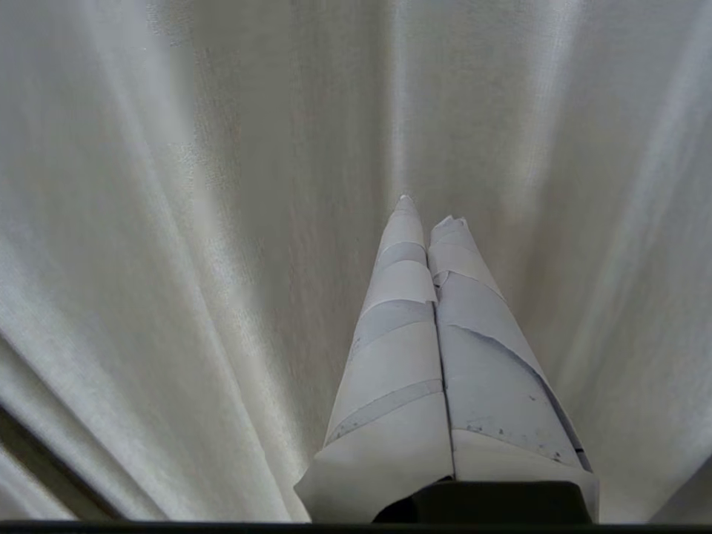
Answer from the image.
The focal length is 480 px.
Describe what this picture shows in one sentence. Two tapering gripper fingers wrapped in white material point toward a pale, softly draped fabric with long folds.
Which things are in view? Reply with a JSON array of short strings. ["pale draped fabric", "two white-wrapped gripper fingers"]
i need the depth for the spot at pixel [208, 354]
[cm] Measured from the camera, the spot at pixel [208, 354] is 35.6 centimetres away.
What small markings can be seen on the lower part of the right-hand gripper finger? It has small dark specks scattered along it.
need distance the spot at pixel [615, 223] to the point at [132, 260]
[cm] The spot at pixel [615, 223] and the point at [132, 260] sit about 28.7 centimetres from each other.
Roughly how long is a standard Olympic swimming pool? An Olympic swimming pool is 50 metres long.
